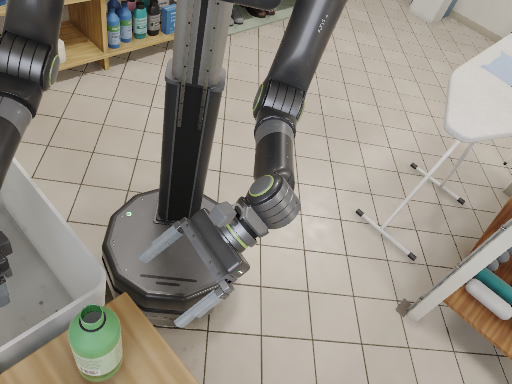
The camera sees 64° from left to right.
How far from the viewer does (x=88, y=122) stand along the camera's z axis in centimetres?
219.9

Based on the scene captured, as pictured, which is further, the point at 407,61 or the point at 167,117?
the point at 407,61

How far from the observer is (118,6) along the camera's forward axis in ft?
8.048

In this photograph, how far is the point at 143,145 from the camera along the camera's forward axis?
2177 mm

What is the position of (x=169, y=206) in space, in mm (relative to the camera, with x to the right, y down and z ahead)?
(-319, 53, 1505)

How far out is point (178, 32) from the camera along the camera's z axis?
1001 mm

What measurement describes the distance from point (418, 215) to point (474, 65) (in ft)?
2.986

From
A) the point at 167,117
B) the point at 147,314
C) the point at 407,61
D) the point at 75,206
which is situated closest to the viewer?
the point at 167,117

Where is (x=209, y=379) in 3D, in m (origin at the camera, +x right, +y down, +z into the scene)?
(-0.171, 0.688, 1.497)

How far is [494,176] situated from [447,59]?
4.830 feet

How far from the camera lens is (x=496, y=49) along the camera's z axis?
1801mm

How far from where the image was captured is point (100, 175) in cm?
198.7

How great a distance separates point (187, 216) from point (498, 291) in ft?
4.394

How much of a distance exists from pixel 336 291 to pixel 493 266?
2.279 ft

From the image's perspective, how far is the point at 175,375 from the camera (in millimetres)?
676

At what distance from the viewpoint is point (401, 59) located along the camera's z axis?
3469 millimetres

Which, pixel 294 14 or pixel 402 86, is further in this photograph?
pixel 402 86

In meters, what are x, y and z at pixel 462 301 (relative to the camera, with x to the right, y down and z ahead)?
(0.860, 0.456, 1.699)

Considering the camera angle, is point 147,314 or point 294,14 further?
point 147,314

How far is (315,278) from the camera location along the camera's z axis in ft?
6.154

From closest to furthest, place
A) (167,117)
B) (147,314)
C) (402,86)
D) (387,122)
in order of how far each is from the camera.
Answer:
(167,117) → (147,314) → (387,122) → (402,86)

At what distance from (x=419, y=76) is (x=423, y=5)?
3.930ft

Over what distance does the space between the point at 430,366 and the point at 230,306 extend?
34.67 inches
